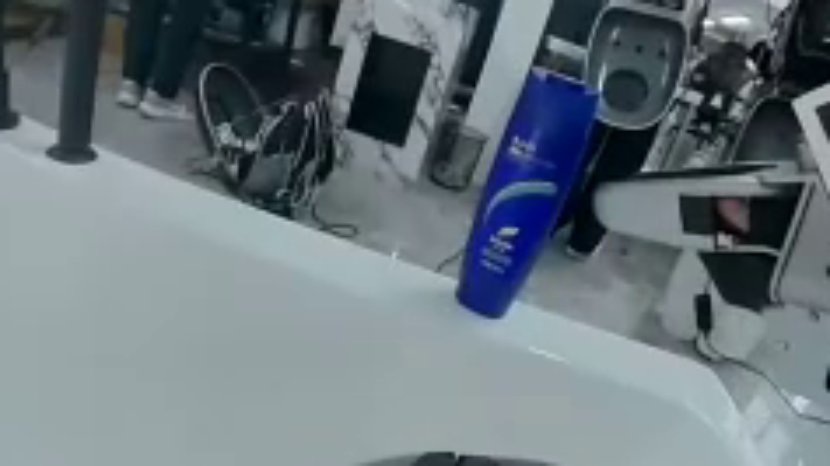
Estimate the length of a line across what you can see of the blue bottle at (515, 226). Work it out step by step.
Physical span: about 18.1 cm
Endpoints: (486, 312), (568, 77)
Apparent span = sqrt((568 - 486)^2 + (312 - 77)^2) = 249 px
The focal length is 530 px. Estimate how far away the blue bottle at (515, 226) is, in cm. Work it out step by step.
Depth = focal length * physical span / apparent span = 530 * 18.1 / 249 = 38.5 cm
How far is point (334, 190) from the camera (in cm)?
206.4
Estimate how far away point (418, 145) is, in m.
2.255
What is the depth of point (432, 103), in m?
2.192
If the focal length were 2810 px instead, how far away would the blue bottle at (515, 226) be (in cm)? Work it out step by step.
Depth = focal length * physical span / apparent span = 2810 * 18.1 / 249 = 204.3 cm
